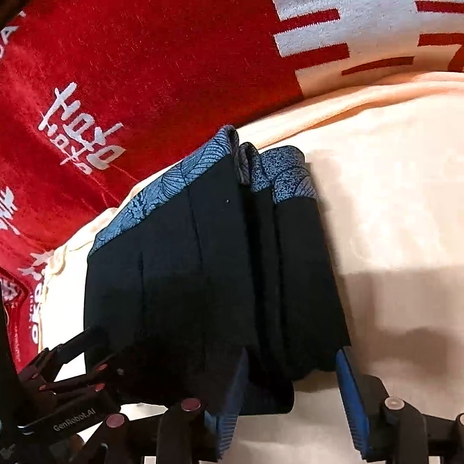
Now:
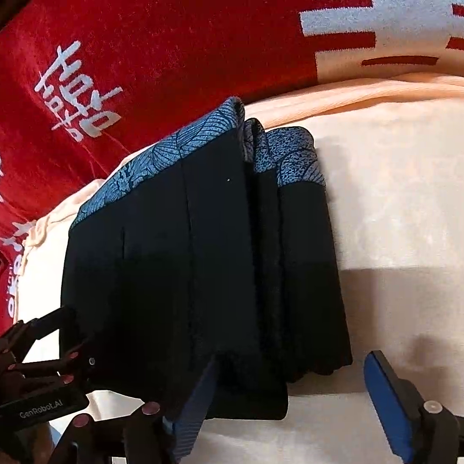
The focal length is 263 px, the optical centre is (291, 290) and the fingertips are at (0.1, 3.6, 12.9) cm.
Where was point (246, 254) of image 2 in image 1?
[248, 268]
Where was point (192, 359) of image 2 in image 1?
[203, 371]
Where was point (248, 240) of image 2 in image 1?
[249, 256]
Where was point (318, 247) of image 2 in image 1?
[313, 256]
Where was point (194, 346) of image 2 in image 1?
[205, 357]
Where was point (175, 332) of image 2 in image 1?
[191, 343]
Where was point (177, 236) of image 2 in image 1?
[189, 255]
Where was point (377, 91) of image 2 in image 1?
[359, 99]
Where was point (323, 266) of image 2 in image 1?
[319, 272]
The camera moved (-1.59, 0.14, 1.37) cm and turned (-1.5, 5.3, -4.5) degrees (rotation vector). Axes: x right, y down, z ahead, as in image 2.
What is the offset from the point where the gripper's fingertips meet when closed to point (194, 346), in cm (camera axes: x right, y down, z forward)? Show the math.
In image 1: (205, 357)
Lens distortion: small
With the camera's turn undone = (205, 357) rotated by (1.5, -5.3, 4.5) degrees = (173, 344)
Shift in x = 173 - 194 = -21 px
Pixels from centre = 173 - 291 = -118 px
Depth = (focal length × move right - pixels from centre × move ahead) / shift = (263 × (-1.59) - (-118) × 1.37) / (-21) = (-418.17 - (-161.66)) / (-21) = -256.51 / (-21) = 12.2 cm
Right of the camera ≈ -4.9 cm
Down from the camera ≈ 2.8 cm
Offset = (right, down, depth) - fingertips = (-4.9, 2.8, 12.2) - (0.1, 3.6, 12.9) = (-5.0, -0.8, -0.7) cm
Between the fingers? maybe
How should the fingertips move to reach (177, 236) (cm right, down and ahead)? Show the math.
In image 1: (189, 255)
Lens distortion: too large to triangulate
Estimated depth ≈ 13.9 cm
Right of the camera ≈ -6.6 cm
Down from the camera ≈ -3.1 cm
Offset = (right, down, depth) - fingertips = (-6.6, -3.1, 13.9) - (0.1, 3.6, 12.9) = (-6.7, -6.7, 1.0) cm
Between the fingers? no
